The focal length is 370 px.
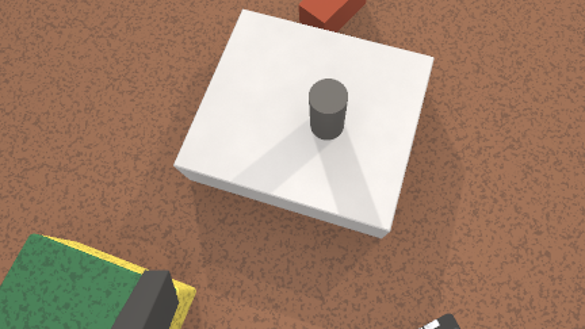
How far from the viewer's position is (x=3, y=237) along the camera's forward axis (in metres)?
0.263

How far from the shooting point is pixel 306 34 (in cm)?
26.0

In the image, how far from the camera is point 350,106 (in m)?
0.240

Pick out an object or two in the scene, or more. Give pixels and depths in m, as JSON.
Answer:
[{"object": "box", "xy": [278, 137], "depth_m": 0.236}, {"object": "cylinder", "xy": [328, 108], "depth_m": 0.199}, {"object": "sponge", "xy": [65, 306], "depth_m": 0.205}]

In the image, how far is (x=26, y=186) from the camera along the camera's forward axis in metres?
0.274

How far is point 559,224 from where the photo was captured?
9.31 inches

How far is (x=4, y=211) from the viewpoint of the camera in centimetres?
26.9

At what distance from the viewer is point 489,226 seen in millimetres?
239

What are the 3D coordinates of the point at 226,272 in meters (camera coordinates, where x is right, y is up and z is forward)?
(-0.042, -0.071, 0.243)

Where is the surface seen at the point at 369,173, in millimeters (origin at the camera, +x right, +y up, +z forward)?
(48, -6, 224)

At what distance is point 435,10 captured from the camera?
29.8cm
